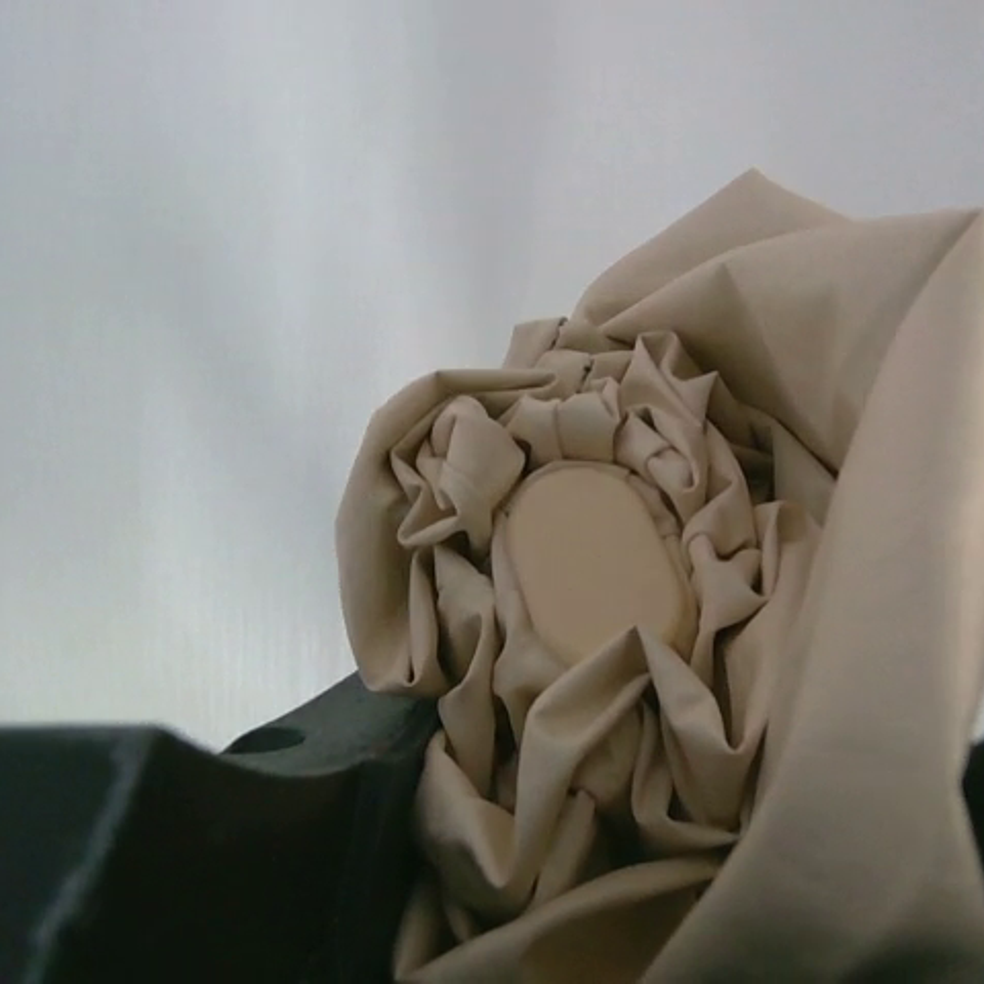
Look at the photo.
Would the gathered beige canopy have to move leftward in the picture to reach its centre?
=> Yes
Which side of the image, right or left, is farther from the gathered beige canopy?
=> Left
